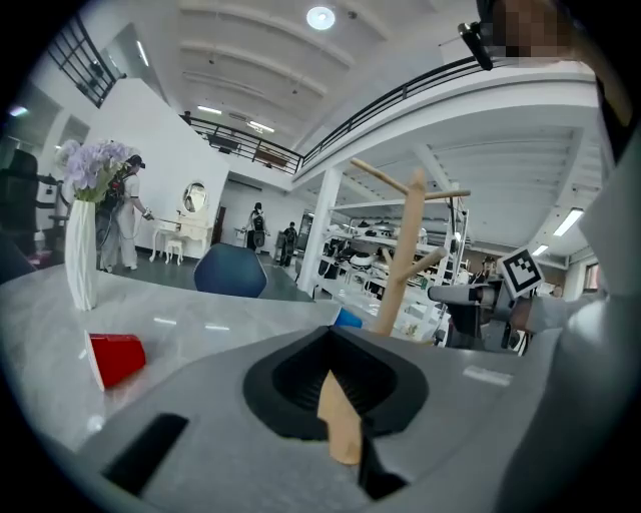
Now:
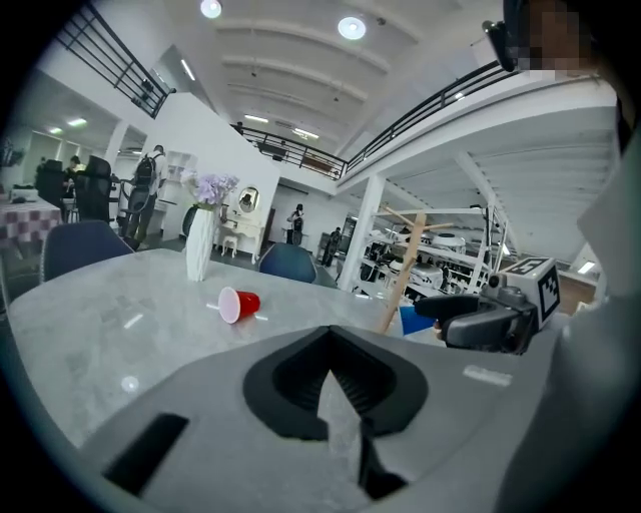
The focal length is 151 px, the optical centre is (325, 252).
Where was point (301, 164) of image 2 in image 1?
[254, 158]
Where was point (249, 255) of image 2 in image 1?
[196, 261]
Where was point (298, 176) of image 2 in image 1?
[251, 171]
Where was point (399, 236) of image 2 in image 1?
[358, 230]
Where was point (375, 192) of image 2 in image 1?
[331, 186]
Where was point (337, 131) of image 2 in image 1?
[293, 126]
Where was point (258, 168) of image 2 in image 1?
[206, 162]
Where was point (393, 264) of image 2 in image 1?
[353, 259]
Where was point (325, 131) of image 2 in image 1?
[280, 125]
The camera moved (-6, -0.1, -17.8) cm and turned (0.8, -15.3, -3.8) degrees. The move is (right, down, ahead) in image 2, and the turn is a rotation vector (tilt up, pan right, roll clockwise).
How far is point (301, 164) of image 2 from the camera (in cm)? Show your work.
Same point in image 1: (254, 158)
Lens distortion: too large to triangulate
Estimated depth ≈ 464.2 cm
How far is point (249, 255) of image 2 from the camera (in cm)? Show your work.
Same point in image 1: (196, 261)
Lens distortion: too large to triangulate
Estimated depth ≈ 314.2 cm
